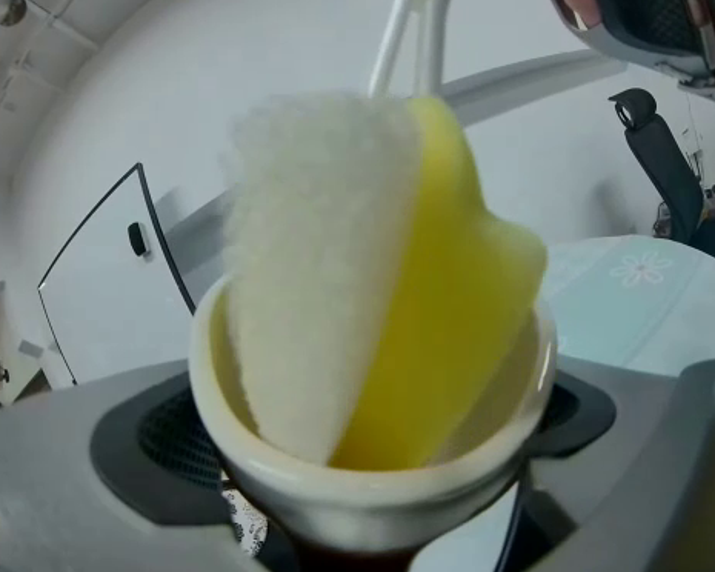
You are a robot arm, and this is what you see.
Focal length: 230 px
[request] Depth reading at the point at (166, 312), in millimeters? Leave out the unit.
[reply] 763
[request] Calculate the distance from the point at (191, 100) to the point at (515, 99). Measure in millimeters. Leave out the unit.
[reply] 1657
[request] Find the distance between the point at (522, 83) and the camera. Measure in millimeters. Leave out the unit.
[reply] 803
[request] What is the direct line distance between the point at (557, 217) and the point at (212, 165), in millimeters? Leave out the unit.
[reply] 1684
[request] Tell me the distance between the camera and the point at (191, 100). Measure in millimeters. Leave out the unit.
[reply] 724
[request] Between the point at (508, 57) and the point at (557, 217), which is nearer the lens?
[reply] point at (508, 57)
[request] Compute the depth of the point at (515, 99) in camera coordinates. Measure in millimeters. Leave out the unit.
[reply] 831
